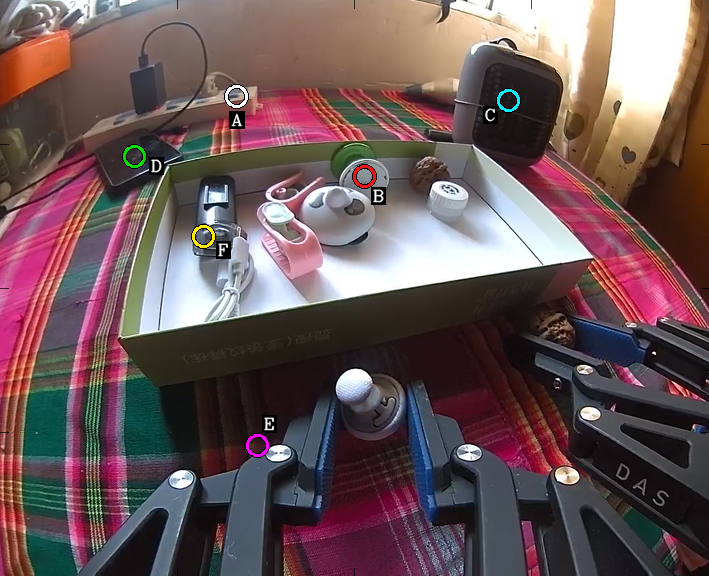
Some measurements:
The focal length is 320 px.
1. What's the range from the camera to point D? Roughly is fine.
I'd estimate 25 centimeters.
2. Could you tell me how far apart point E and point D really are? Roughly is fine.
My estimate is 30 centimeters.
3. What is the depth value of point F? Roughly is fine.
Depth: 16 centimeters.
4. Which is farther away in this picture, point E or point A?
Point A is further.
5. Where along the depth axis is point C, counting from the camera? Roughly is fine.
Depth: 26 centimeters.
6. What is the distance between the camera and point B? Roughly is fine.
That's 21 centimeters.
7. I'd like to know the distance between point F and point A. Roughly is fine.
Approximately 29 centimeters.
